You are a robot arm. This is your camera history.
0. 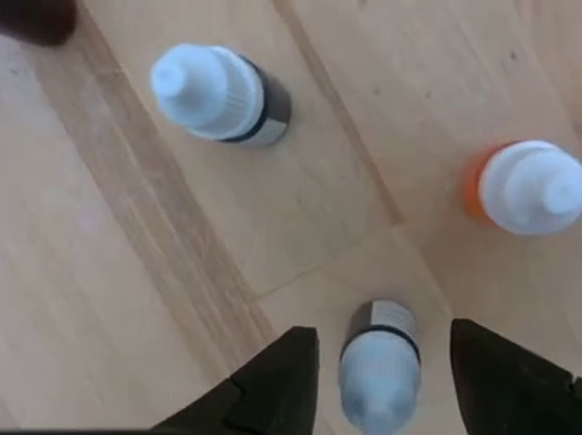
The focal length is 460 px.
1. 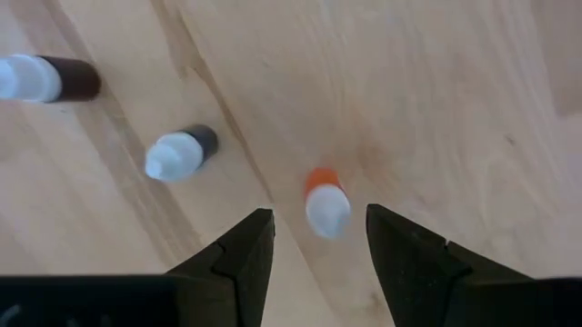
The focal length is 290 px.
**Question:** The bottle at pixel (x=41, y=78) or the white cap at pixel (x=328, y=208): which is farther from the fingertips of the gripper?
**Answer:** the bottle

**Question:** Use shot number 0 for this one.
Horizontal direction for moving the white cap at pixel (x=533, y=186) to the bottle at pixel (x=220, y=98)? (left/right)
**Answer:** left

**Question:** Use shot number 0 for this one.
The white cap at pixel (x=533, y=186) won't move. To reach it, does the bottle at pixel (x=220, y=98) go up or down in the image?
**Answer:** down

